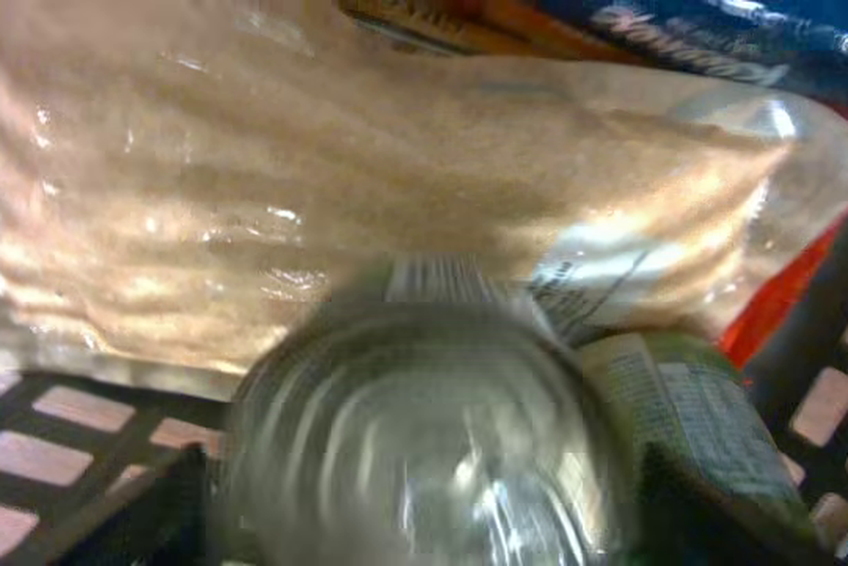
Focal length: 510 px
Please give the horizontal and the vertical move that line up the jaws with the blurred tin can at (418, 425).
left 1 millimeter and up 21 millimeters

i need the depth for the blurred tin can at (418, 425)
75 millimeters

